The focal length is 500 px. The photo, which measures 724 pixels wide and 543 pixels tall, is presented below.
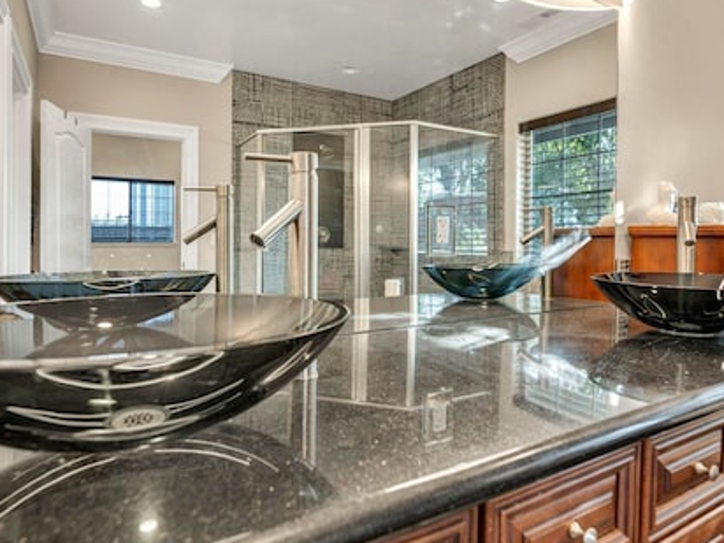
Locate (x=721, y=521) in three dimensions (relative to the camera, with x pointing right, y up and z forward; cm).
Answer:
(61, -42, 89)

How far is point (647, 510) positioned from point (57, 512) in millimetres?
763

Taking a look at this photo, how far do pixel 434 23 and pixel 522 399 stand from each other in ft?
4.07

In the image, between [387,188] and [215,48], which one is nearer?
[215,48]

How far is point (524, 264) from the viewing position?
67.5 inches

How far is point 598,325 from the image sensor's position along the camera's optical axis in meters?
1.41

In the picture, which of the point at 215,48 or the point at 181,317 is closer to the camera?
the point at 181,317

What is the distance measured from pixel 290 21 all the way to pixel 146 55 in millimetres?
400

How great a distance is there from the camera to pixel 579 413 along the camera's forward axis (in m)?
0.68

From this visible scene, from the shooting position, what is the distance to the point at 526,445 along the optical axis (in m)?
0.58

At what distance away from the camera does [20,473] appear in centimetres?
49

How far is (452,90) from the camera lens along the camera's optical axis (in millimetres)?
1554

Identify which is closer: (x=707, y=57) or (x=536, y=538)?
(x=536, y=538)

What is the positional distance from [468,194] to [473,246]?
0.17 meters

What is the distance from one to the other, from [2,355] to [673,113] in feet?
8.24

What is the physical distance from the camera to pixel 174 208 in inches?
43.6

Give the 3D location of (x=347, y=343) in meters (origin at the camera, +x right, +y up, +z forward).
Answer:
(-0.04, -0.16, 1.15)

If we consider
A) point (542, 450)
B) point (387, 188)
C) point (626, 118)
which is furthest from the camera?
point (626, 118)

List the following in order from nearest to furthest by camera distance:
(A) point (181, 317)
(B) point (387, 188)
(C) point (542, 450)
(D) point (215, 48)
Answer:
(C) point (542, 450) < (A) point (181, 317) < (D) point (215, 48) < (B) point (387, 188)

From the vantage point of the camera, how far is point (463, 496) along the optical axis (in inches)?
20.0

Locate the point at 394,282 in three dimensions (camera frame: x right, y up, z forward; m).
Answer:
(0.10, -0.03, 1.55)

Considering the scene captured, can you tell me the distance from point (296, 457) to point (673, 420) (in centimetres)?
56

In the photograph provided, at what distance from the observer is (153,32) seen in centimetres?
113
